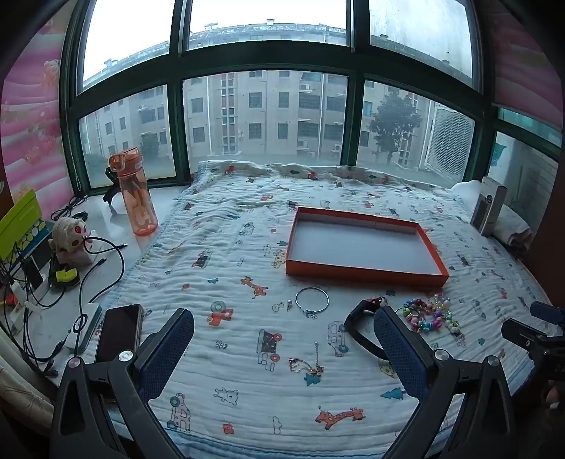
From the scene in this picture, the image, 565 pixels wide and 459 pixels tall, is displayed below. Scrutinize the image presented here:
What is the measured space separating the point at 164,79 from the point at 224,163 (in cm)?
41.0

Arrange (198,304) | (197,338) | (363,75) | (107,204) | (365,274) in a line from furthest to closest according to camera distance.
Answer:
(107,204)
(363,75)
(365,274)
(198,304)
(197,338)

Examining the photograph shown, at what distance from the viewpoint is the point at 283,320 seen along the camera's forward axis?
11.28 inches

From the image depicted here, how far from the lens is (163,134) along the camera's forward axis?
656 millimetres

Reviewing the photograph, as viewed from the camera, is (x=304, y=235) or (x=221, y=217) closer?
(x=304, y=235)

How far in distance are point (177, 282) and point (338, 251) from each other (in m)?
0.301

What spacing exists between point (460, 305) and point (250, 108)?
2.618 ft

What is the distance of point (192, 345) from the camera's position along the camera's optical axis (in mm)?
243

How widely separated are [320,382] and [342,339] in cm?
6.8

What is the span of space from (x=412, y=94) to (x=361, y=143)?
306 mm

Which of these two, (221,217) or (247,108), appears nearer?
(221,217)

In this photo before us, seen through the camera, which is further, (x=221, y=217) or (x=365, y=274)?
(x=221, y=217)

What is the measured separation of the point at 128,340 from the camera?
22.8cm

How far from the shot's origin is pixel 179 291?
0.319 meters

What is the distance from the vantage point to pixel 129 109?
570 millimetres

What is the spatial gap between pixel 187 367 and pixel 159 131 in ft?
2.658

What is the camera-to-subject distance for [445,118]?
0.579m

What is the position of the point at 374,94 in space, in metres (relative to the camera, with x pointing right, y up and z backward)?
(0.318, 0.527, -0.570)

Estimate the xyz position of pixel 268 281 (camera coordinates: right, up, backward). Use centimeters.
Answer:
(-2.4, -5.8, -34.6)

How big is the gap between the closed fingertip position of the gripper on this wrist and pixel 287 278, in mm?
224

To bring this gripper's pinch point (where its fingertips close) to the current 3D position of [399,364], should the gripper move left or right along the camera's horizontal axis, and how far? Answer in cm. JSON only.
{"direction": "right", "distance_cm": 5.0}

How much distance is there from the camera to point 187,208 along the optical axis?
1.780 ft

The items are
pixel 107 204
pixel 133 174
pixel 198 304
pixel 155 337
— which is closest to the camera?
pixel 155 337

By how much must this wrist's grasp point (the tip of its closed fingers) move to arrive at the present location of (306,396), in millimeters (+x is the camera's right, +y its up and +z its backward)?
(26, -130, -65)

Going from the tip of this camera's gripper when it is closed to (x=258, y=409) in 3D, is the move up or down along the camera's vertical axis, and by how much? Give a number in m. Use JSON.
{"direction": "down", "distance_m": 0.138}

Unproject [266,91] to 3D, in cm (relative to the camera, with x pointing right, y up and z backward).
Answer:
(-5.6, 51.4, -59.1)

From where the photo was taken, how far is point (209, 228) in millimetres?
460
